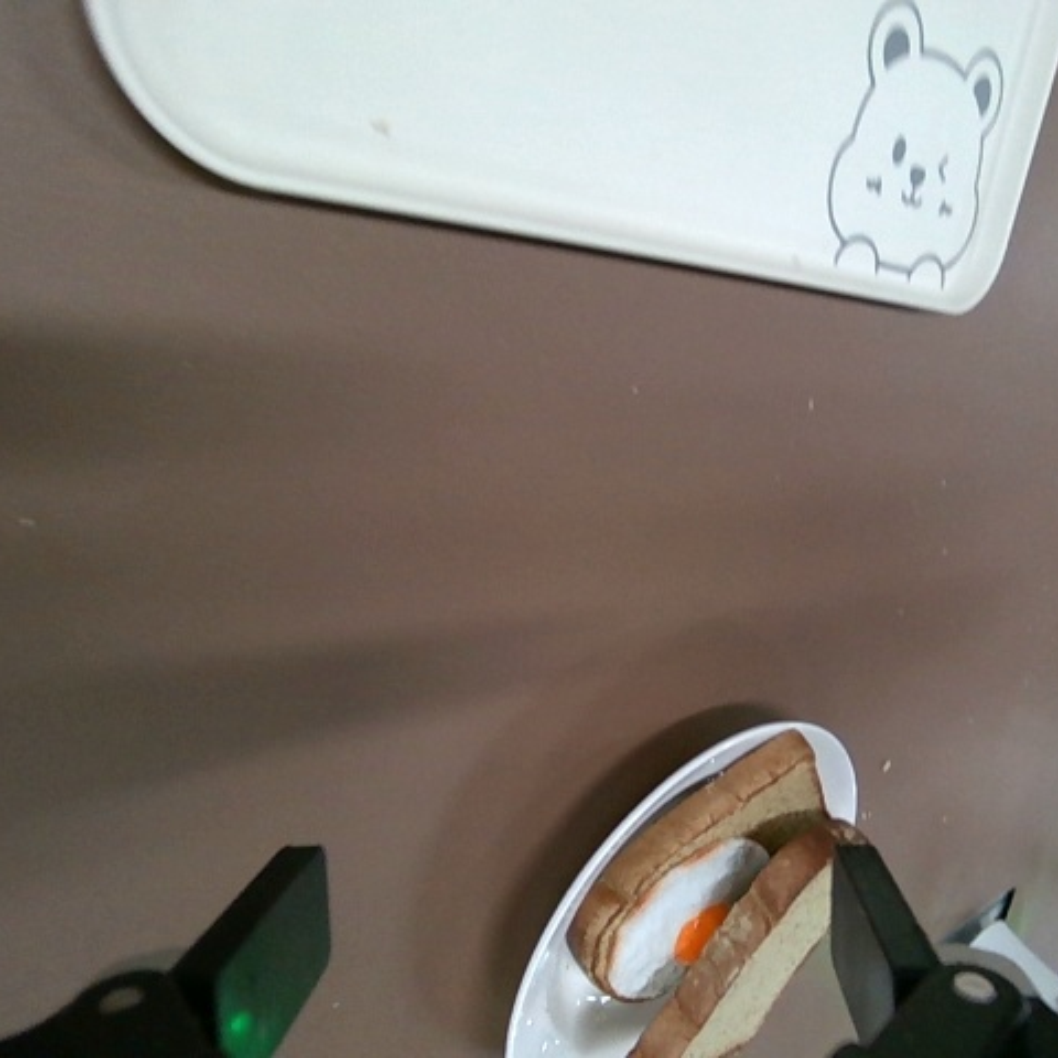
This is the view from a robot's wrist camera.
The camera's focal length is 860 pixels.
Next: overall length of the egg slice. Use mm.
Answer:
88 millimeters
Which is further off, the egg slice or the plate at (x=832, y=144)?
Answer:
the egg slice
